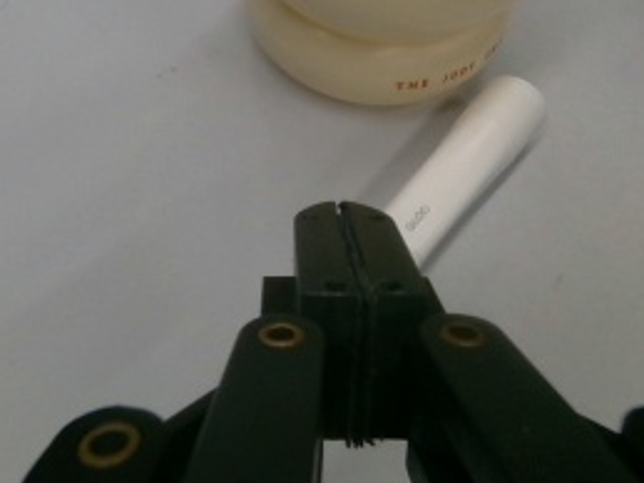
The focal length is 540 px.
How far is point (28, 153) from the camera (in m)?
0.196
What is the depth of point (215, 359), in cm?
16.5
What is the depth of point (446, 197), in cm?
16.9
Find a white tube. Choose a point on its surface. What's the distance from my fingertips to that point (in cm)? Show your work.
Where the fingertips would meet: pixel (327, 252), depth ≈ 11.4 cm
White tube: pixel (491, 133), depth ≈ 17.8 cm
Ahead = object depth − fingertip depth = 17.8 − 11.4 = 6.4 cm
Right of the fingertips ≈ 5.9 cm
Down from the fingertips ≈ -3.5 cm
Straight-line distance = √(ahead² + right² + down²) = √(6.4² + 5.9² + (-3.5)²) = 9.4 cm
